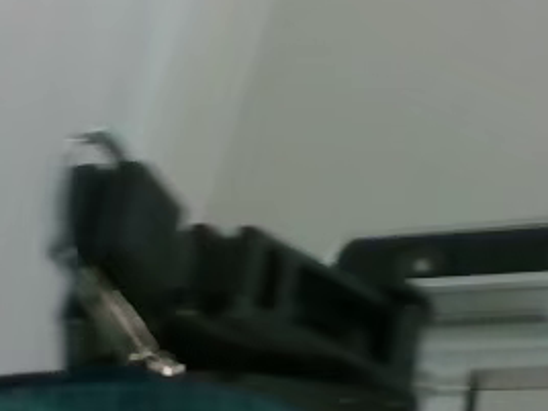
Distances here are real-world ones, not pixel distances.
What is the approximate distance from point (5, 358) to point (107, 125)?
0.749 ft

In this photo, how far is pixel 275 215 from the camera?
1.480m

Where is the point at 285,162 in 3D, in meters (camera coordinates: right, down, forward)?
(0.013, -0.051, 1.497)

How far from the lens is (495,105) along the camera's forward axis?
1522mm

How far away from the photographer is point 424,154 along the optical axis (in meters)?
1.507

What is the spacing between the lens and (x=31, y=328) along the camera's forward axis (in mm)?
1051

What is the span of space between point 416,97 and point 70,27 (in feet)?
2.076

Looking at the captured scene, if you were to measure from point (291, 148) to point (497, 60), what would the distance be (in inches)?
10.81

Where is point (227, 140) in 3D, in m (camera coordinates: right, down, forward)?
(-0.055, -0.078, 1.495)

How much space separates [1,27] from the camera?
86.6 cm

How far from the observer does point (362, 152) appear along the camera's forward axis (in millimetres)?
1505

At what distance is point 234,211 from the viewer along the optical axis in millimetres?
1478

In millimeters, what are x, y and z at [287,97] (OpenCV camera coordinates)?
(16, -131, 1514)

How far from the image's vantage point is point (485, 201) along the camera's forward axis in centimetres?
149.7

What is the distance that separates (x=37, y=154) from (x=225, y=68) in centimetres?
49.1

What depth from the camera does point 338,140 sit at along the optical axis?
150.6 cm
